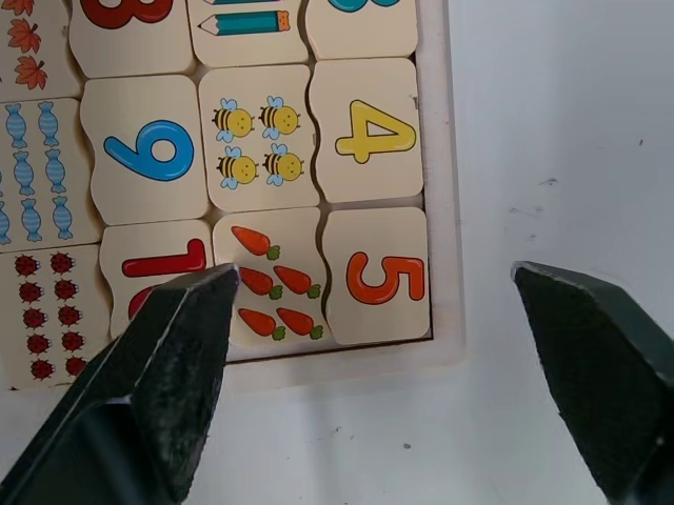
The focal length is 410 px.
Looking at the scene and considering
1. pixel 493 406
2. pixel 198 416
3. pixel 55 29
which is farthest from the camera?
pixel 493 406

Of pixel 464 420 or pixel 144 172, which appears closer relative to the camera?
pixel 144 172

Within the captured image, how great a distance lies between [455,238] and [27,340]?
0.12 meters

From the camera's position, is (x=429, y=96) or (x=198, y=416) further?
(x=429, y=96)

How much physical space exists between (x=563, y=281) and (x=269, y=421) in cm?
9.0

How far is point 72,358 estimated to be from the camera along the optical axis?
10.9 centimetres

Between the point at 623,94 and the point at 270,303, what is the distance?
11.8cm

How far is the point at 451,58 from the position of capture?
110 mm

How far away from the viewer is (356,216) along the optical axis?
0.11m

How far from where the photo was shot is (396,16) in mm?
103

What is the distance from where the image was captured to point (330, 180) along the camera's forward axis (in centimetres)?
10.8

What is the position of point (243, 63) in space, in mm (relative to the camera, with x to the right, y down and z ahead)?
(-22, -46, 102)

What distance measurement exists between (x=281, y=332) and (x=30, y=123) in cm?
8.3

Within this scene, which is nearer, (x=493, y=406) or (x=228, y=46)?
(x=228, y=46)

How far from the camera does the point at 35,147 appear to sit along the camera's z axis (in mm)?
101

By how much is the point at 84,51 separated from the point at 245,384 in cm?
9.7

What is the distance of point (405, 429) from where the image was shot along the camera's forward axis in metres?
0.12

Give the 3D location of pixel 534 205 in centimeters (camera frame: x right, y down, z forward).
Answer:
(5.9, -1.2, 11.8)

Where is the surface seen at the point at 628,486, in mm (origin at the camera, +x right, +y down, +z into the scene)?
(48, 39, 64)

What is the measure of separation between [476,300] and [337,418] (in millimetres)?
55

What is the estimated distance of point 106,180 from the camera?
0.10 m

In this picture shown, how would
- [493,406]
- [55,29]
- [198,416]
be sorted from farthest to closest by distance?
[493,406]
[55,29]
[198,416]

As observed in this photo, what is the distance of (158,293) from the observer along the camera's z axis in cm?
7.4
